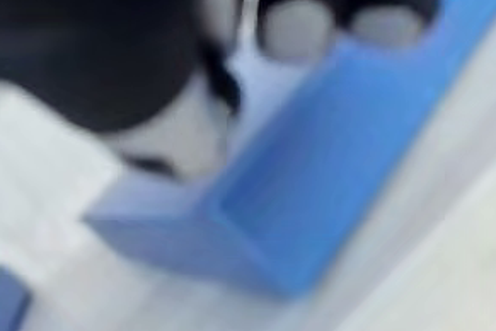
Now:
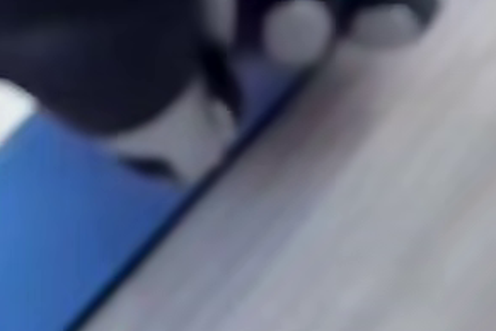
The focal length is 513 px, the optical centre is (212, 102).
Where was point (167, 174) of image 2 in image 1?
on the gripper
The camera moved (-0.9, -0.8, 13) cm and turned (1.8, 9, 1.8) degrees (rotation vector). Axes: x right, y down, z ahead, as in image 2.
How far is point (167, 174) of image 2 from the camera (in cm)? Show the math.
Same point in image 1: it moves with the camera, so can't triangulate
Depth by eye ≈ 9.8 cm
